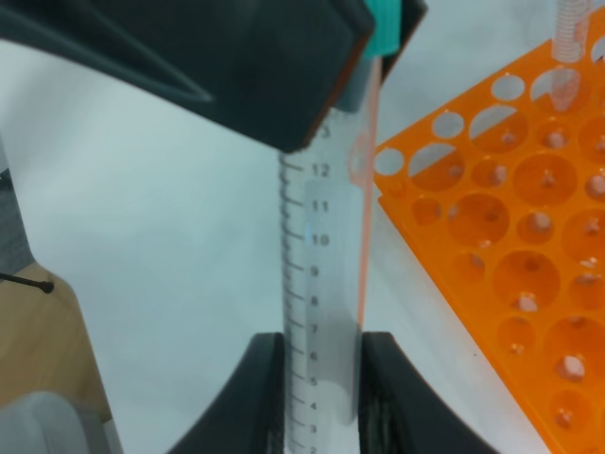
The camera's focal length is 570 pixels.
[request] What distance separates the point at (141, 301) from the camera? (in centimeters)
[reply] 39.0 cm
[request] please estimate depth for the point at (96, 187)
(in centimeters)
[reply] 43.9 cm
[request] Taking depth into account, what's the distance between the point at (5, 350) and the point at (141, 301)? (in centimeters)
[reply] 58.2 cm
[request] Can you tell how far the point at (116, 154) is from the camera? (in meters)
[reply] 0.444 m
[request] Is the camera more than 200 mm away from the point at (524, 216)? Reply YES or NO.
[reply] YES
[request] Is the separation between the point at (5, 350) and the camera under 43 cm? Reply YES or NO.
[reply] NO
